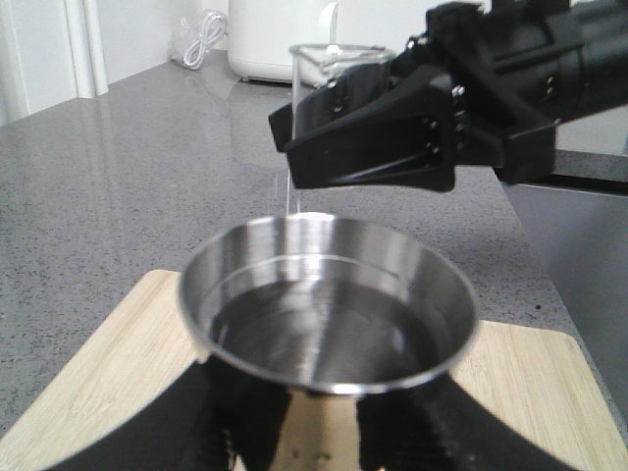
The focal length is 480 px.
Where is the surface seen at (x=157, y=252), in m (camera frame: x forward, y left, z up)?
(0.378, 0.122, -0.028)

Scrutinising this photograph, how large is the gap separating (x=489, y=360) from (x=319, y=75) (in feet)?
0.59

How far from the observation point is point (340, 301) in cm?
13.4

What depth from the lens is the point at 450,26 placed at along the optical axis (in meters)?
0.22

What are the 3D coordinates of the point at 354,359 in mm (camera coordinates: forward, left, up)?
(130, -11, -38)

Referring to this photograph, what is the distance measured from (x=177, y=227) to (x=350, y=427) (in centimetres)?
36.1

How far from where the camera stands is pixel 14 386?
252mm

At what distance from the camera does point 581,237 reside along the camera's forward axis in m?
0.76

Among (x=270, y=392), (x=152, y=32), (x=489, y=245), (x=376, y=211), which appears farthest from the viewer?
(x=152, y=32)

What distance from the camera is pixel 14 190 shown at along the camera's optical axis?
456mm

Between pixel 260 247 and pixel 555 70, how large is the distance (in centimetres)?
17.6

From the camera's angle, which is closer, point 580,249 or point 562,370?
point 562,370

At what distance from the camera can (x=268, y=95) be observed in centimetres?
87.1

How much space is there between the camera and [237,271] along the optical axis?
0.12 m

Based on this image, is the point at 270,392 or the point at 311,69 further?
the point at 311,69

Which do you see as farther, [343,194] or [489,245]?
[343,194]

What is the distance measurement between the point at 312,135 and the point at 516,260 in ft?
0.90

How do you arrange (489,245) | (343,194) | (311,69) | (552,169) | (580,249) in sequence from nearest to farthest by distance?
(552,169)
(311,69)
(489,245)
(343,194)
(580,249)

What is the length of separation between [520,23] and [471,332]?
0.18 m

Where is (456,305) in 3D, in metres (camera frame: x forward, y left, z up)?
(0.108, -0.032, -0.020)

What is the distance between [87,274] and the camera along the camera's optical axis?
1.135 ft

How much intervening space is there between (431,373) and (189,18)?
1.15m

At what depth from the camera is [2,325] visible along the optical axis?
292mm
